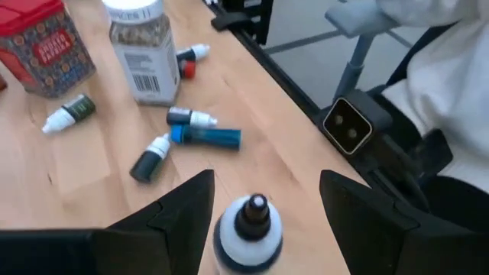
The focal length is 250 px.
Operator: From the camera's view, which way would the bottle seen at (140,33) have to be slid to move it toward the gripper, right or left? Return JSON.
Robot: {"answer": "right"}
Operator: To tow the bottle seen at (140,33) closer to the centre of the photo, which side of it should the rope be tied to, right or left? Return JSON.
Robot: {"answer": "right"}
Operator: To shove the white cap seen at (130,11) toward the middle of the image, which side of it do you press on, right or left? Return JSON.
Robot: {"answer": "left"}
